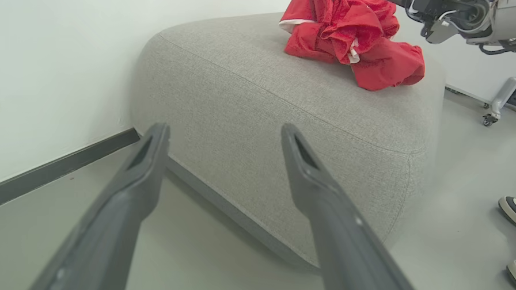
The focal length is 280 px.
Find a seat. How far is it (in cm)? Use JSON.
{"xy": [255, 92], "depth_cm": 43.9}
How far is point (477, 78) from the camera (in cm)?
142.0
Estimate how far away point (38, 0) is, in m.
0.42
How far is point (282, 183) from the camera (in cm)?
43.3
